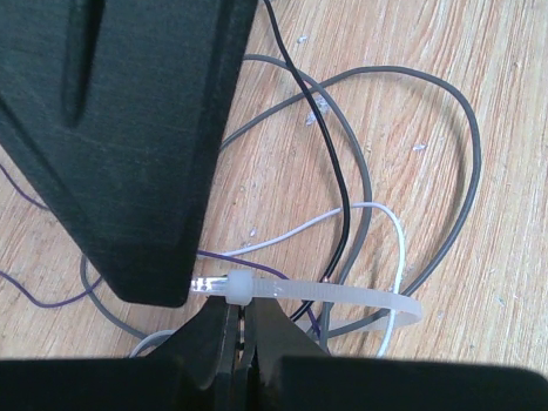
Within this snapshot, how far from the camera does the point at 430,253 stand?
18.3 centimetres

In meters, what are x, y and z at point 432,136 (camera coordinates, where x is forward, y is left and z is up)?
(0.203, -0.067, 0.029)

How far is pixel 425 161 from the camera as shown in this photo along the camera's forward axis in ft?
0.655

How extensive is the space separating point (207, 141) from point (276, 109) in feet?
0.542

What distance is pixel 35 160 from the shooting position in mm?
68

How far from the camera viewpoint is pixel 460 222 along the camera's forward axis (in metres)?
0.183

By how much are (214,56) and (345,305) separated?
13.7 cm

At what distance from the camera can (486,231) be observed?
0.180 metres

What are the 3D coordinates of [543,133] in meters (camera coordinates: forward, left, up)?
(0.188, -0.105, 0.028)

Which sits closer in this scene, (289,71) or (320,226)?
(320,226)

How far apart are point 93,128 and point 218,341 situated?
1.81 inches

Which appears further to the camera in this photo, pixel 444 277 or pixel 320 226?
pixel 320 226

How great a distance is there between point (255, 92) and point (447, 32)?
0.310 feet

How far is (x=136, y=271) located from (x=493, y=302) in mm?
139

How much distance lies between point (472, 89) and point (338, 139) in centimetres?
5.9

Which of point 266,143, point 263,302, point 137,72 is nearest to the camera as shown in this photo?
point 137,72

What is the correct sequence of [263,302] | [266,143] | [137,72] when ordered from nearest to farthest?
[137,72], [263,302], [266,143]

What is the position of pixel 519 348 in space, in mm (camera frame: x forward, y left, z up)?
(161, -84, -49)

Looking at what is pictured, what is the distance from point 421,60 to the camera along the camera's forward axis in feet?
0.720

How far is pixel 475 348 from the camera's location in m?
0.165

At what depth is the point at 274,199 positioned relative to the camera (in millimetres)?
216

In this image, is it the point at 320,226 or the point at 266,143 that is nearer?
the point at 320,226

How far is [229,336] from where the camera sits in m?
0.091
